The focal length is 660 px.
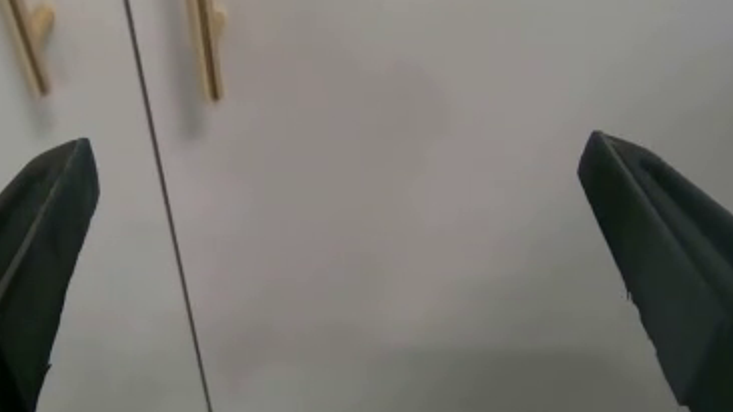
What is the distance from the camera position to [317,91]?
0.33 m

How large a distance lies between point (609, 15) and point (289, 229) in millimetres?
209

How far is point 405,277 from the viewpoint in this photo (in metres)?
0.44

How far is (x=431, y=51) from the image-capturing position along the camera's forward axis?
311mm

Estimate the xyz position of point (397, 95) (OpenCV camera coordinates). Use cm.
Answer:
(1.4, -5.6, 32.8)

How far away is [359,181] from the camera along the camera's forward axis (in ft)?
1.22

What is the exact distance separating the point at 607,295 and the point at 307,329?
0.21m

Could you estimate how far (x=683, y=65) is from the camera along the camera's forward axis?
324 millimetres

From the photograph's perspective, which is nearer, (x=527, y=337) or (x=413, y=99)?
(x=413, y=99)

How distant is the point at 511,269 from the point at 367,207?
111 mm

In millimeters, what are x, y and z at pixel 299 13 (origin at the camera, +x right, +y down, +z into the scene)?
(-31, -88, 292)

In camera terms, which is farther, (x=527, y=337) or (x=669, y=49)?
(x=527, y=337)

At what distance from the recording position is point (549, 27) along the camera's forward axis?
305mm

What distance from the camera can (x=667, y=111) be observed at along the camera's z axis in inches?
13.53

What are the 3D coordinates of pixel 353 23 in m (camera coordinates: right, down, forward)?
(-0.007, -0.084, 0.297)

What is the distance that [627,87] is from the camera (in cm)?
33.2

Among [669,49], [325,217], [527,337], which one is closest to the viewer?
[669,49]

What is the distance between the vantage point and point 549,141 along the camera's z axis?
35.5cm

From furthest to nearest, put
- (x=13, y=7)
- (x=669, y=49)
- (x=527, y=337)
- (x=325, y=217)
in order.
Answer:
(x=527, y=337) → (x=325, y=217) → (x=669, y=49) → (x=13, y=7)

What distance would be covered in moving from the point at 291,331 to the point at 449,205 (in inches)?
6.61

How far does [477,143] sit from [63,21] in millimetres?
216

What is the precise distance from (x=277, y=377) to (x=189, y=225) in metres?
0.19

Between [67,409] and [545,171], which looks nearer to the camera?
[545,171]
